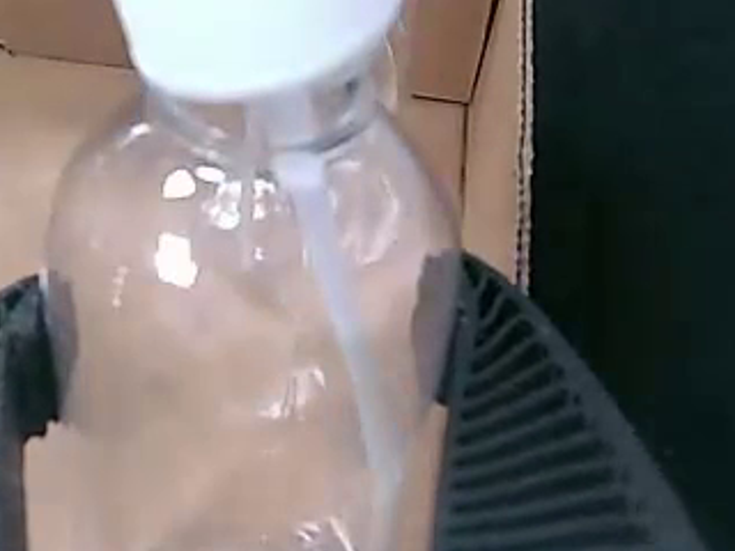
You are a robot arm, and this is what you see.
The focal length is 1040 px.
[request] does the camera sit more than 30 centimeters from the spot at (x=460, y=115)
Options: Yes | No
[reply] No
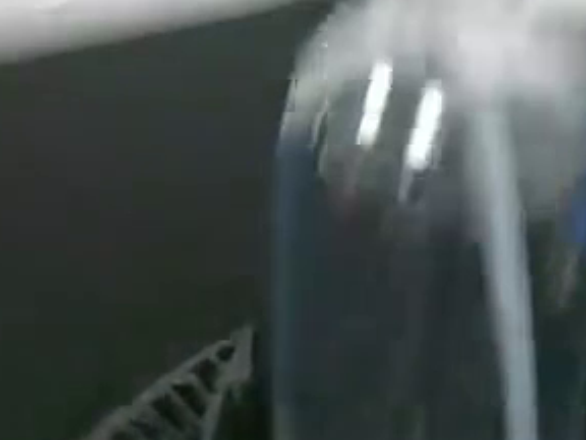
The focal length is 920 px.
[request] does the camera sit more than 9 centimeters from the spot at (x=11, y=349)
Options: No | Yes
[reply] Yes
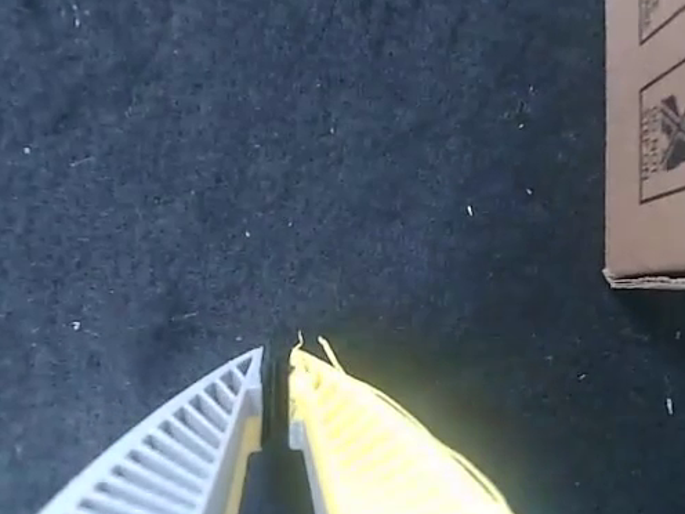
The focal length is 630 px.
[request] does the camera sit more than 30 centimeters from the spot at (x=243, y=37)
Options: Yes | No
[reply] No
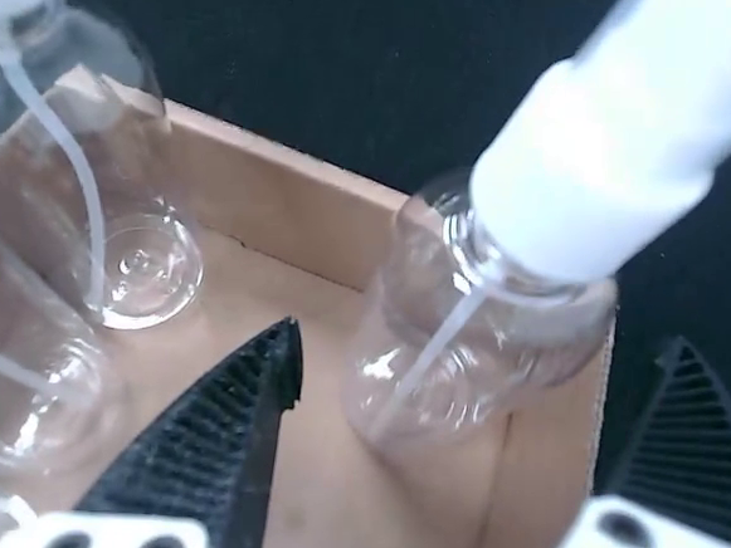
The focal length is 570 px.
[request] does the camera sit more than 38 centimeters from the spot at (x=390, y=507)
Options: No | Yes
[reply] No
